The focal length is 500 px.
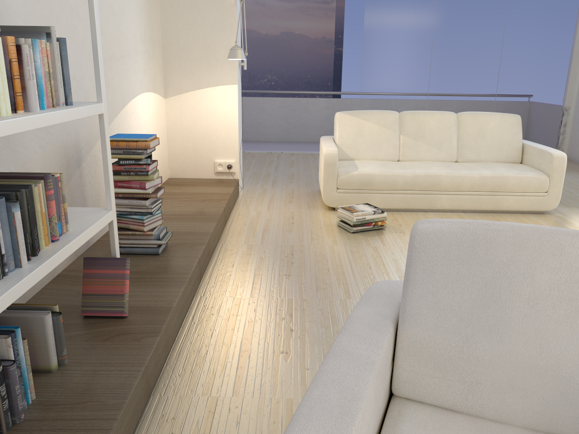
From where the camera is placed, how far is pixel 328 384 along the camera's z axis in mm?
1099

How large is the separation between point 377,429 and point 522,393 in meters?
0.37

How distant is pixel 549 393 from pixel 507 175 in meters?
3.60

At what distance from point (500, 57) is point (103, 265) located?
22.2 ft

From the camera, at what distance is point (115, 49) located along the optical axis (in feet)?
11.5

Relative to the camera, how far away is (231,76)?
480 centimetres

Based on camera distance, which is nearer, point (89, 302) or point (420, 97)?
point (89, 302)

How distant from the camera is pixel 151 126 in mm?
4434

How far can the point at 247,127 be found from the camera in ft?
28.2

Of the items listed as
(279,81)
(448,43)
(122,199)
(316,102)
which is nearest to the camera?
(122,199)

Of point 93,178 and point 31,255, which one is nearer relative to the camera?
point 31,255

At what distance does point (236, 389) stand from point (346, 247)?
1.80m

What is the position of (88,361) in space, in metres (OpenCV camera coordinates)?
(-0.76, 0.55, 1.91)

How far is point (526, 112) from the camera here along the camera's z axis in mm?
7416

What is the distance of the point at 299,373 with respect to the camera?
213 centimetres

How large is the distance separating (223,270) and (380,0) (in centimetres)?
536

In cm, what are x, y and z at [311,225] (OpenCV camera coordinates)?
(18, 7, 414)

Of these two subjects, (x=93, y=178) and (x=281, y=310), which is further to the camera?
(x=93, y=178)

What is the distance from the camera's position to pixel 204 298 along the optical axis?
2.81m

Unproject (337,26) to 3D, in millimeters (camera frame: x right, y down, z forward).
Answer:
(1367, -5458, 14342)

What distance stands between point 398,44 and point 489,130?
2.76 m

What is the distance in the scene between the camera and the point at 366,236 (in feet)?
12.8

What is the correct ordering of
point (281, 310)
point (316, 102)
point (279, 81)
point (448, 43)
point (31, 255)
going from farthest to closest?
point (279, 81), point (316, 102), point (448, 43), point (281, 310), point (31, 255)
